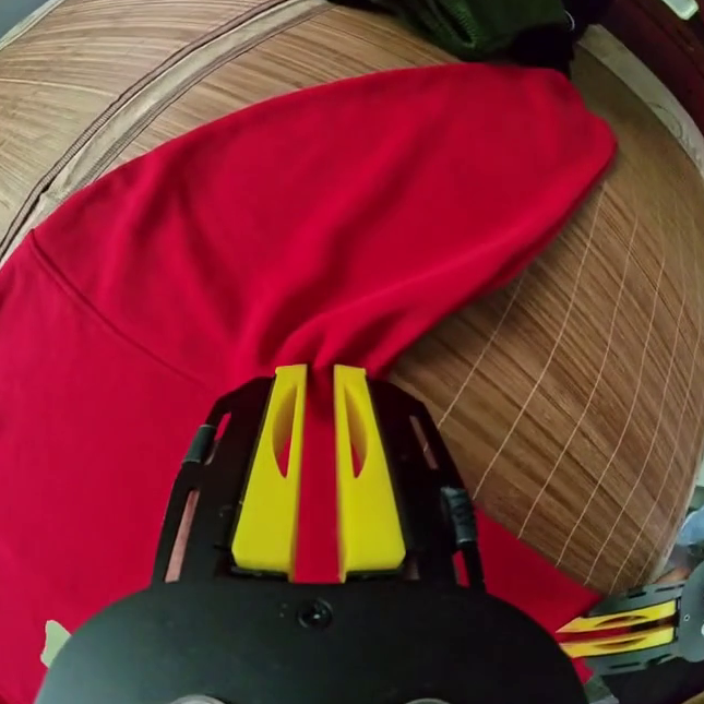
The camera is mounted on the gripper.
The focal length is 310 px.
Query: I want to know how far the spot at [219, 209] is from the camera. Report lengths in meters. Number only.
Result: 0.144
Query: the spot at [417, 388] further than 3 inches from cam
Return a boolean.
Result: True
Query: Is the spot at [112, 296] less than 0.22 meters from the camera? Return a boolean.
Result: True
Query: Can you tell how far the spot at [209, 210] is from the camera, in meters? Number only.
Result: 0.142
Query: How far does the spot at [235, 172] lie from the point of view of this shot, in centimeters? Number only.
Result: 14.7
